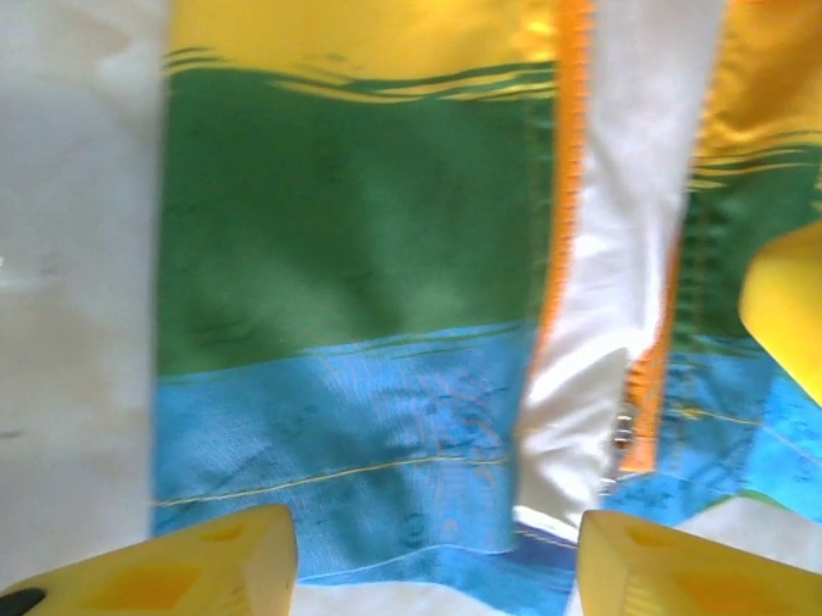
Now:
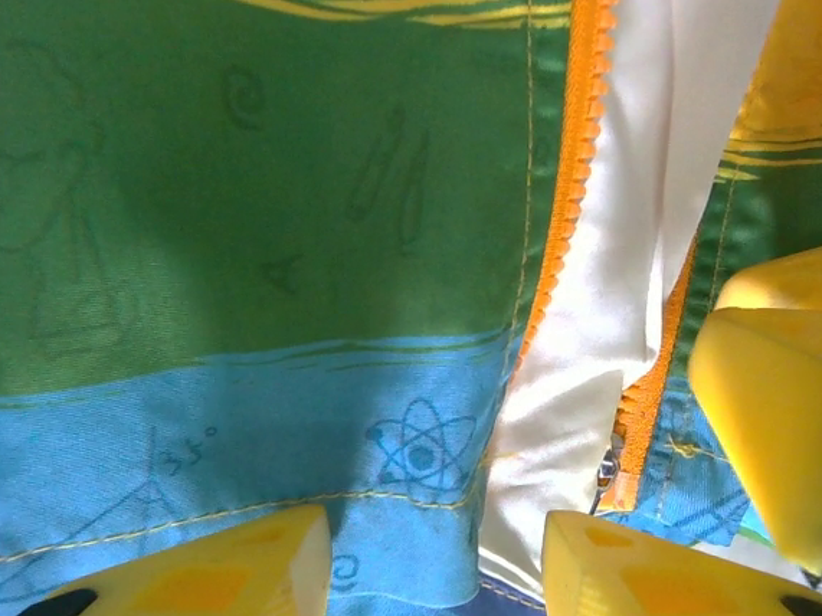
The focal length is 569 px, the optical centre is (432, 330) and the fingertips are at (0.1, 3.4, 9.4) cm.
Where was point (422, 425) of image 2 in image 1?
[469, 397]
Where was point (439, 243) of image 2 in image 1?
[473, 256]
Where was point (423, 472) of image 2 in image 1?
[473, 435]
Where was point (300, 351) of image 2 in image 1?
[374, 344]
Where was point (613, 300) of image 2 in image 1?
[613, 292]
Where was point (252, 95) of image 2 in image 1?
[334, 159]
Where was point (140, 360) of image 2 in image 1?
[262, 349]
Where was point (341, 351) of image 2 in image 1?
[405, 343]
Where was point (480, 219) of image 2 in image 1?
[501, 238]
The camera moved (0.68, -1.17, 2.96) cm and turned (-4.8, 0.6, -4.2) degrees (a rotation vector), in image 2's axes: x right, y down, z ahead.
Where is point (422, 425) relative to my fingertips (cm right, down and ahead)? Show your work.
In image 1: (469, 397)
Lens distortion: small
Without the rotation = (469, 397) rotated by (4.8, -0.6, 4.2) degrees = (460, 351)
Disparity in y = 351 − 425 = -74 px
Pixels from centre = 351 − 330 = 21 px
Depth = (focal length × move down − pixels from centre × move ahead) ÷ disparity = (569 × (-1.17) − 21 × 2.96) ÷ (-74) = (-665.73 − 62.16) ÷ (-74) = -727.89 ÷ (-74) = 9.8 cm
Right of the camera = (x − centre x) × depth ÷ focal length = (422 − 432) × 9.8 ÷ 569 = -0.2 cm
Down from the camera = (y − centre y) × depth ÷ focal length = (425 − 330) × 9.8 ÷ 569 = 1.6 cm
Offset = (right, down, depth) − fingertips = (-0.2, 1.6, 9.8) − (0.1, 3.4, 9.4) = (-0.3, -1.8, 0.4) cm
Between the fingers? maybe
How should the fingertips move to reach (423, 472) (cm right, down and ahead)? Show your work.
In image 1: (473, 435)
Lens distortion: small
Without the rotation = (473, 435) rotated by (4.8, -0.6, 4.2) degrees = (461, 389)
Disparity in y = 389 − 472 = -83 px
Pixels from centre = 389 − 330 = 59 px
Depth = (focal length × move down − pixels from centre × move ahead) ÷ disparity = (569 × (-1.17) − 59 × 2.96) ÷ (-83) = (-665.73 − 174.64) ÷ (-83) = -840.37 ÷ (-83) = 10.1 cm
Right of the camera = (x − centre x) × depth ÷ focal length = (423 − 432) × 10.1 ÷ 569 = -0.2 cm
Down from the camera = (y − centre y) × depth ÷ focal length = (472 − 330) × 10.1 ÷ 569 = 2.5 cm
Offset = (right, down, depth) − fingertips = (-0.2, 2.5, 10.1) − (0.1, 3.4, 9.4) = (-0.3, -0.9, 0.7) cm
Between the fingers? maybe
